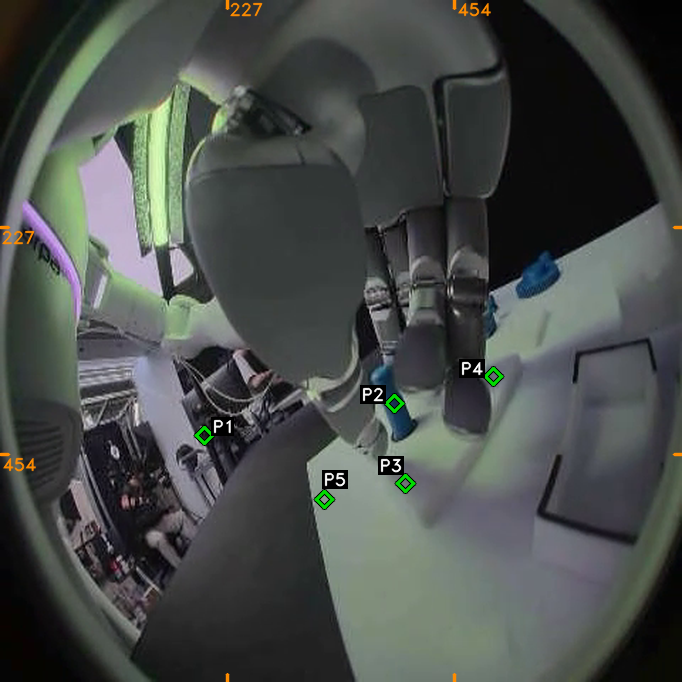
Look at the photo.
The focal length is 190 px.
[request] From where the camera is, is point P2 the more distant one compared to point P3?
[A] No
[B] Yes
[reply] [B] Yes
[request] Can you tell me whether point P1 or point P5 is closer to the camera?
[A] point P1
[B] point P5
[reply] [B] point P5
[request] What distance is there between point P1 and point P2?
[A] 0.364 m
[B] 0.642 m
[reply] [B] 0.642 m
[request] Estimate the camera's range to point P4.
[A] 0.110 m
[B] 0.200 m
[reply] [A] 0.110 m
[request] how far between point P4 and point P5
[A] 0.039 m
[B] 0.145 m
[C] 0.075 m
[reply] [B] 0.145 m
